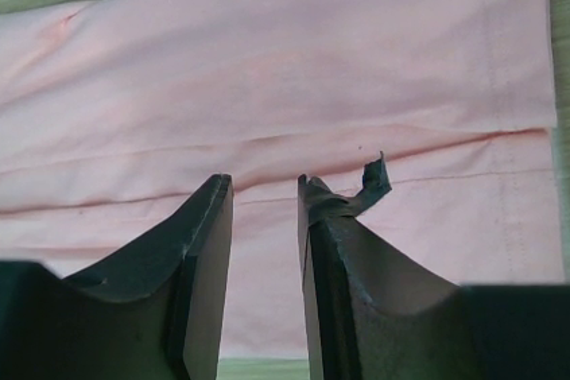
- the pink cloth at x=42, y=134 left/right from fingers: Left: 14.2 cm.
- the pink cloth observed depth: 32.9 cm.
